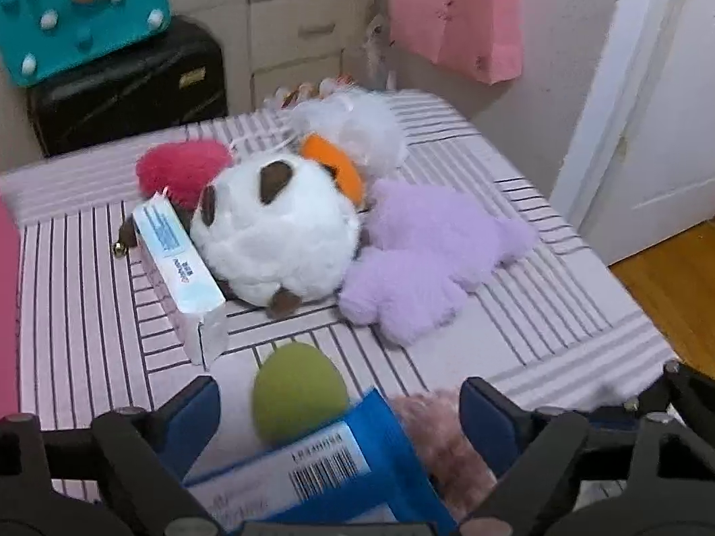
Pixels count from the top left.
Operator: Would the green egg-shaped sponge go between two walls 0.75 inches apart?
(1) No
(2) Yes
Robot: (1)
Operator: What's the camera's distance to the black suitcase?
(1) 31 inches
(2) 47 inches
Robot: (1)
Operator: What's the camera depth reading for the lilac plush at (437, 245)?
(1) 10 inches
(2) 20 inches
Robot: (1)
